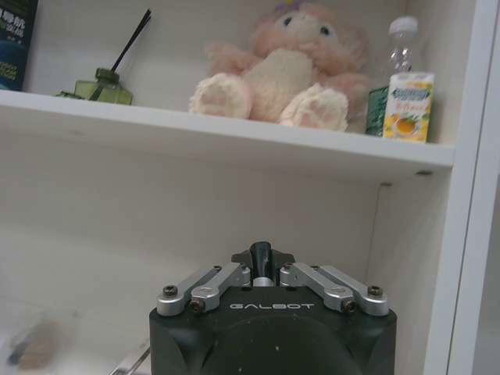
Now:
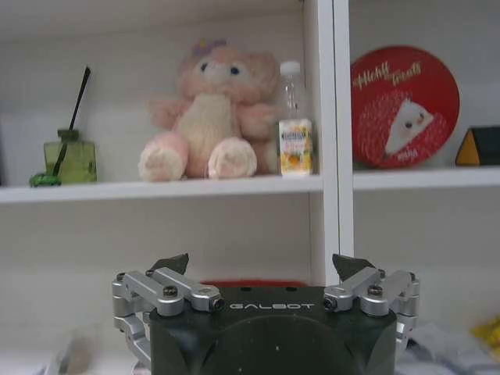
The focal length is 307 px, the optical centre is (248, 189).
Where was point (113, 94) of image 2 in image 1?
[170, 45]
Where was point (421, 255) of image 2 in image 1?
out of view
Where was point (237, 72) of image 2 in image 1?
[327, 33]
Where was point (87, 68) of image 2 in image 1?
[149, 11]
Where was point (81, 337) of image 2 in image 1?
[52, 322]
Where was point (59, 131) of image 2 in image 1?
[99, 69]
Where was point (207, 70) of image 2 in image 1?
[292, 23]
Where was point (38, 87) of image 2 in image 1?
[89, 25]
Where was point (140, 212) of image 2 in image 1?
[164, 185]
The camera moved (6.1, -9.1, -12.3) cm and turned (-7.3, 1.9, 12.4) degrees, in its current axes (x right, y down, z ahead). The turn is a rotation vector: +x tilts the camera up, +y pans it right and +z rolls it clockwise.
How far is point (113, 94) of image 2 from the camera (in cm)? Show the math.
Match in image 1: (170, 45)
Lens distortion: small
Without the rotation = (170, 45) rotated by (7.3, -1.9, -12.4) degrees = (117, 16)
Parallax in y = 16 - 94 = -78 px
Pixels from centre = 16 - 189 = -173 px
Depth = (focal length * move down - pixels from centre * move ahead) / parallax = (307 * (-9.1) - (-173) * (-12.3)) / (-78) = (-2793.7 - 2127.9) / (-78) = -4921.6 / (-78) = 63.1 cm
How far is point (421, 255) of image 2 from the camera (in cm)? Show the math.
Match in image 1: out of view, so can't triangulate
Depth ≈ 59.8 cm
